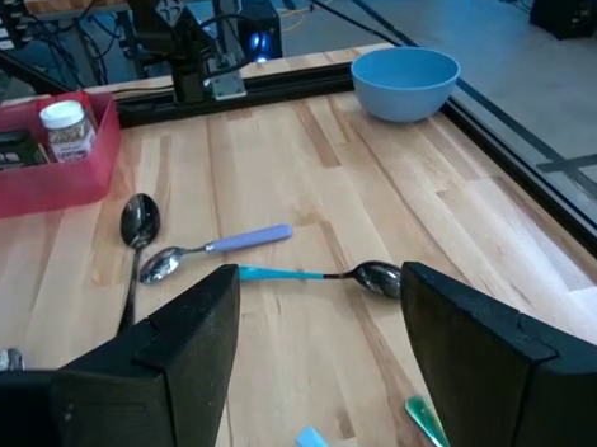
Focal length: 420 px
Prompt: Width of the small jar please.
Response: I'd say 2.0 in.

Prompt: In this picture, how far from the camera is the small jar?
Response: About 18.4 in from the camera.

